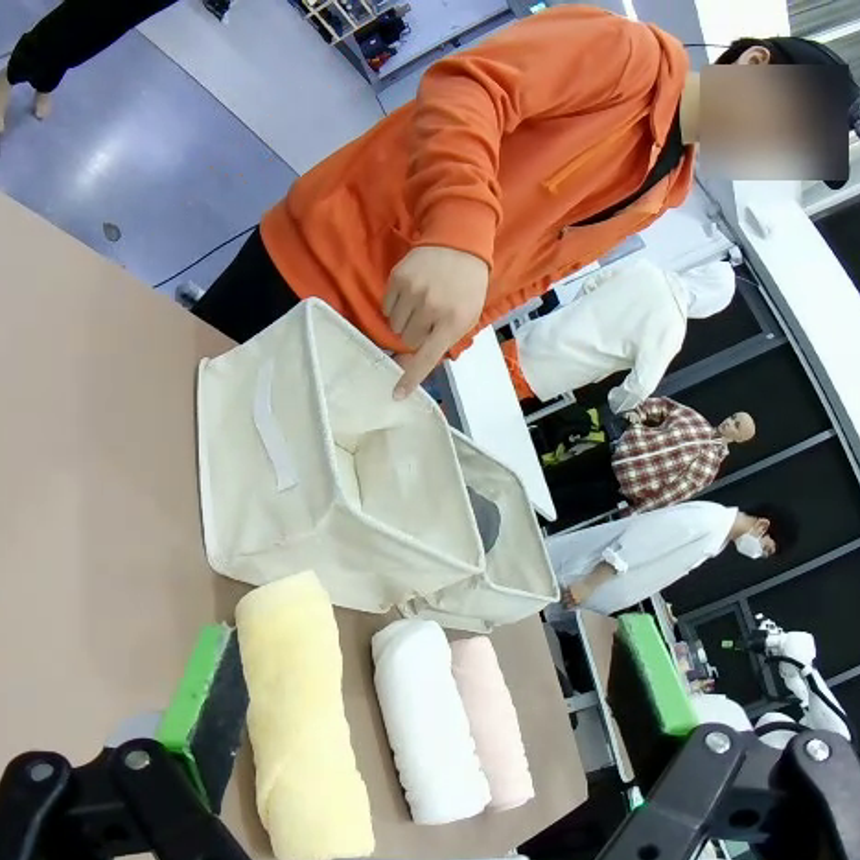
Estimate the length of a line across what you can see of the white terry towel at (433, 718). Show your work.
True span ≈ 8.1 cm
Edges: (386, 732), (464, 710)
Apparent span = √((464 − 386)² + (732 − 710)²) = 81 px
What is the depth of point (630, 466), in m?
3.248
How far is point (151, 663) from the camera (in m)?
0.425
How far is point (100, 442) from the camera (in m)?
0.465
